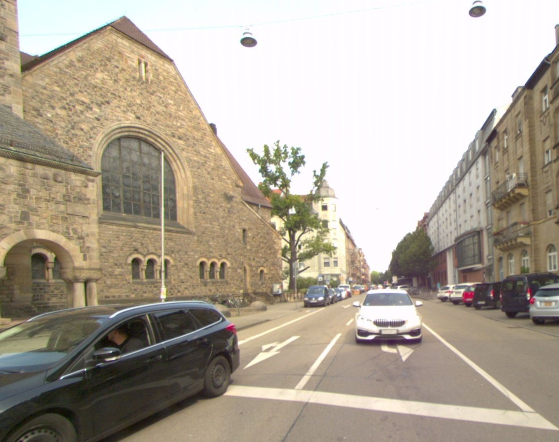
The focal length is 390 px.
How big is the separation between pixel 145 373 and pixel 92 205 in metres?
16.3

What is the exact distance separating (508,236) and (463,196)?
21368 mm

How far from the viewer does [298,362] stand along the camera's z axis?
28.7 ft

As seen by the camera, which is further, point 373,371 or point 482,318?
point 482,318

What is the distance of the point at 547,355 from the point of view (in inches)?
296

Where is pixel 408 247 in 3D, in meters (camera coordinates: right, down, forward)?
(25.46, 4.82, 74.55)

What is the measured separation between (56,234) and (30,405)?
53.1ft

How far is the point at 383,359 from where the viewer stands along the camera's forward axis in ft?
27.1

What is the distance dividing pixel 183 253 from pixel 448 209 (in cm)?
4610

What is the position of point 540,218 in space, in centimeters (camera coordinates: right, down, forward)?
(1848, -53, 2490)

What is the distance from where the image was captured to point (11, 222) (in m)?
17.6

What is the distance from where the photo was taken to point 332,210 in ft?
251

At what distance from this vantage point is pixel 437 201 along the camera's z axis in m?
74.8

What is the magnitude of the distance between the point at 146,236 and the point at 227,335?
2452 cm

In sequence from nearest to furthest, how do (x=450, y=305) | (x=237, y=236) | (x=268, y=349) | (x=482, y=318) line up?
(x=268, y=349)
(x=482, y=318)
(x=450, y=305)
(x=237, y=236)

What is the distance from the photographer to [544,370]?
6.14 meters

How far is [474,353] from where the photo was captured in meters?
8.20

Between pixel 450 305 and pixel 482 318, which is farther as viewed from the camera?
pixel 450 305

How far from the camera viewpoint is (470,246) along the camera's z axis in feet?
142

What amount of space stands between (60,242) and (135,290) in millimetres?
10564

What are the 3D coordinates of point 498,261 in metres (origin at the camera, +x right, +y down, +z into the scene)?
(21.37, 3.53, 34.81)

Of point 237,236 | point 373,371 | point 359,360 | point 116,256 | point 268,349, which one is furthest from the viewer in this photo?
point 237,236

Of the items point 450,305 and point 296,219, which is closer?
point 450,305
